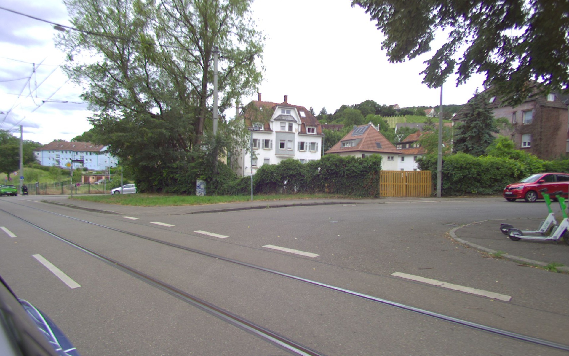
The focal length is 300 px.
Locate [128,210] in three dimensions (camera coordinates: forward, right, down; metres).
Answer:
(15.06, -7.73, 1.64)

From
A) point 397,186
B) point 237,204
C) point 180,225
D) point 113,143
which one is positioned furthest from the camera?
point 113,143

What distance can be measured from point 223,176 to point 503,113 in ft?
140

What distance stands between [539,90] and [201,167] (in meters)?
18.6

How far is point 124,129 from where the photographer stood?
20.5 m

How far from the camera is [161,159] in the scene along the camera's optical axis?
22964 millimetres

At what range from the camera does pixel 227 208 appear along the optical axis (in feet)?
48.0

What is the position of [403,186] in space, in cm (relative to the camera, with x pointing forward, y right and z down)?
(1962, 822, 59)

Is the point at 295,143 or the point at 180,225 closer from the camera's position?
the point at 180,225

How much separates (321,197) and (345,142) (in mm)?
45131

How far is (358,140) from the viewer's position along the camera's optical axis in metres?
59.0

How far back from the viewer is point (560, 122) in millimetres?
38830

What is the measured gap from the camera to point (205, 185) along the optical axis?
21718 mm

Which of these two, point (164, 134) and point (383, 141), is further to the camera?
point (383, 141)

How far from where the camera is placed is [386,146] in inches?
2341

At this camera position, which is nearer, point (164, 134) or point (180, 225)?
point (180, 225)

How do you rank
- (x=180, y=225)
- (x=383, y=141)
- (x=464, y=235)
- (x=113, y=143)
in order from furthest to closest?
(x=383, y=141), (x=113, y=143), (x=180, y=225), (x=464, y=235)

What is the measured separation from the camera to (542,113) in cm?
3764

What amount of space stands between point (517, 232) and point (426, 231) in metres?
2.18

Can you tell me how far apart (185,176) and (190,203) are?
23.2ft

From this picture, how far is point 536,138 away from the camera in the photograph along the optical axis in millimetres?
38249

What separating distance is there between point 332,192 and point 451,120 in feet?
134

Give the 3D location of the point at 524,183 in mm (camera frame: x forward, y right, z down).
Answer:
(15732, 13028, 345)
